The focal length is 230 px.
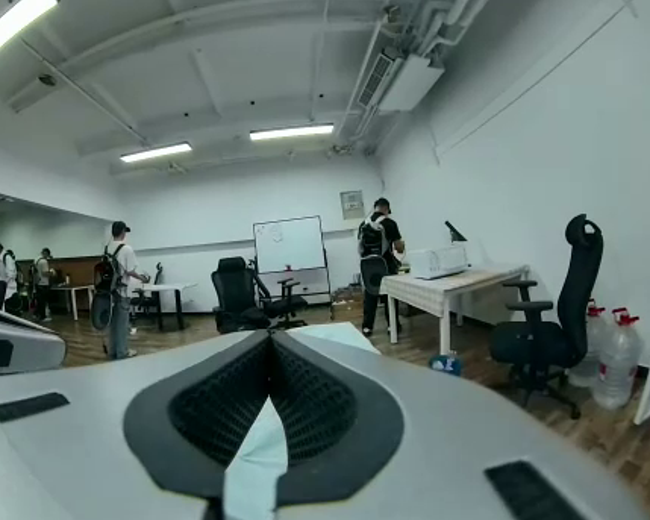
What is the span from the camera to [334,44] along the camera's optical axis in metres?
1.99

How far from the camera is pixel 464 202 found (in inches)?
100.06

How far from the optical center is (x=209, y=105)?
2531 millimetres

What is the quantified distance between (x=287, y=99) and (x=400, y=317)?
3.59 m

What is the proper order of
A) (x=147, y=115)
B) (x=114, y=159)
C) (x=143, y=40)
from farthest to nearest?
(x=114, y=159), (x=147, y=115), (x=143, y=40)

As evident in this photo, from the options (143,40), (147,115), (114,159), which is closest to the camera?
(143,40)

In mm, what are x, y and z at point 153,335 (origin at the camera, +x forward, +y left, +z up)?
(2871, 2522, -1266)

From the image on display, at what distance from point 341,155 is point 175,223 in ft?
12.04

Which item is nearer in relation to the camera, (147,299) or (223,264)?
(223,264)

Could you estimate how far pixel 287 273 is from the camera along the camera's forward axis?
408.3 cm

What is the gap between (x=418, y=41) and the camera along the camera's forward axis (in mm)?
1629

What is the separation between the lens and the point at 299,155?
13.926 ft

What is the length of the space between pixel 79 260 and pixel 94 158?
2737 millimetres

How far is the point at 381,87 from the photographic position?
87.44 inches

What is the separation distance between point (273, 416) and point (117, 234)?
3037mm

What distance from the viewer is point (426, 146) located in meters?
2.94

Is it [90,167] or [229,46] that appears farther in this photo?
[90,167]

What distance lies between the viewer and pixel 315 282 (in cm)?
415.3

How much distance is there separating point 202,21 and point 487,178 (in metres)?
3.27

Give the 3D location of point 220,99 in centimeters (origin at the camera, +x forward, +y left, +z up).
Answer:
(248.1, 138.5, 223.1)

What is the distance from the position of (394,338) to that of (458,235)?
1290 millimetres

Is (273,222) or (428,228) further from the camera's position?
(273,222)

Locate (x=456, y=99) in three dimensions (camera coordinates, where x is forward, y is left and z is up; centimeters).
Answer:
(214.6, -159.6, 172.5)
